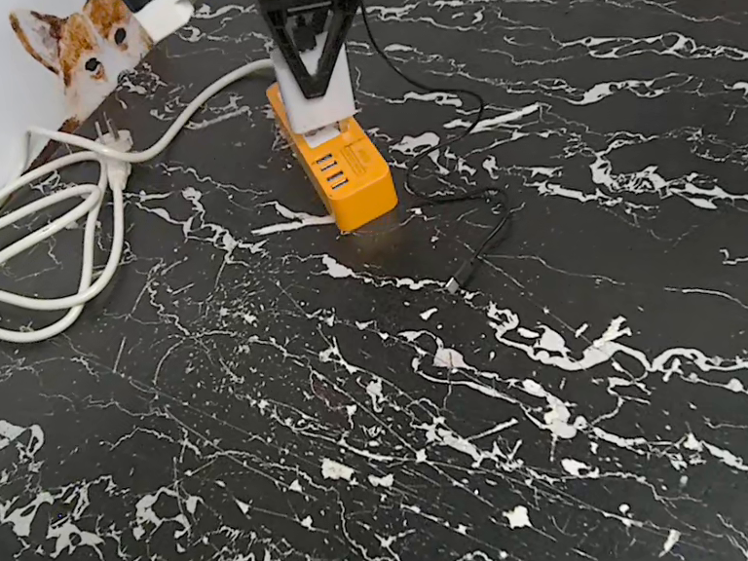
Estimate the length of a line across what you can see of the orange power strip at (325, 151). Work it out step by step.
Physical span ≈ 5.1 cm
Edges: (302, 165), (363, 129)
Span in the image = √((363 − 302)² + (165 − 129)²) = 71 px
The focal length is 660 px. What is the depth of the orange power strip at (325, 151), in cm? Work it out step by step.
Depth = focal length × physical span / span in the image = 660 × 5.1 / 71 = 47.4 cm
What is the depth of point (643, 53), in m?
0.517
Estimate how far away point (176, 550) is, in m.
0.370
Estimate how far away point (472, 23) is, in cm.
59.4
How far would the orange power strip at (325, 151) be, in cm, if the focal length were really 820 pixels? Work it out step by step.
Depth = focal length × physical span / span in the image = 820 × 5.1 / 71 = 58.9 cm
